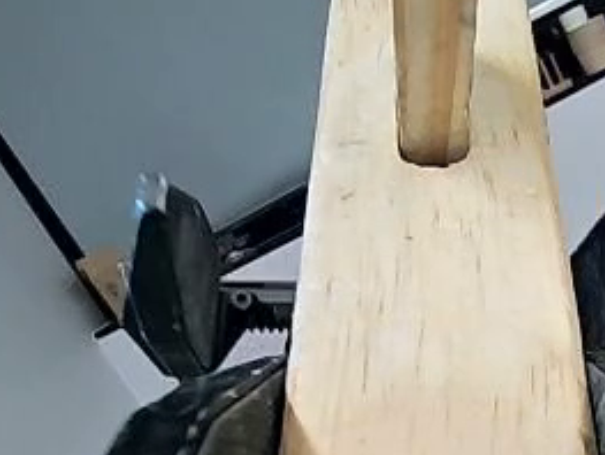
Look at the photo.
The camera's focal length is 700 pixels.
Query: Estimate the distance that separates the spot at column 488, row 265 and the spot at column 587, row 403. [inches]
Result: 1.0 inches
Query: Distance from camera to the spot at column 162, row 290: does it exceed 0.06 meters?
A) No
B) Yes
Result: B
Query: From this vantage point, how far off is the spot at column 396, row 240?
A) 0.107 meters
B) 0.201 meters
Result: A
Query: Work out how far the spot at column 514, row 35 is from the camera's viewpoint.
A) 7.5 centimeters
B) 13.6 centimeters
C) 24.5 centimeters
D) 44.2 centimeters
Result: B
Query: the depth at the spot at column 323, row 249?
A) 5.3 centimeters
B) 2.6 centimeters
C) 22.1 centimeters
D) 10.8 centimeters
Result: D
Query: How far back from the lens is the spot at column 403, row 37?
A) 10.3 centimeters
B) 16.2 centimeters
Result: A
